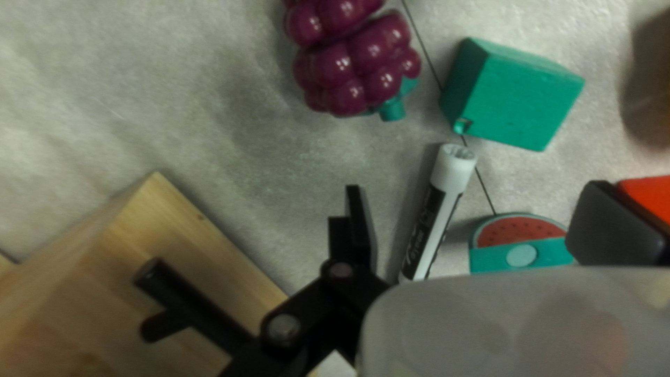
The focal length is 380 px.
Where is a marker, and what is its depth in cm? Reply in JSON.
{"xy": [457, 159], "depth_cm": 17.6}
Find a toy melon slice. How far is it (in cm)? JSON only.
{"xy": [513, 228], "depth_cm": 20.0}
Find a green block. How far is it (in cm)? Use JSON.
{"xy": [510, 93], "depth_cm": 14.3}
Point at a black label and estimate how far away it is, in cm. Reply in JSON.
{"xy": [433, 198], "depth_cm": 19.3}
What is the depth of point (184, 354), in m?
0.159
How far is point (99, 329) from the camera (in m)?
0.134
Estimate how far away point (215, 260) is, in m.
0.206
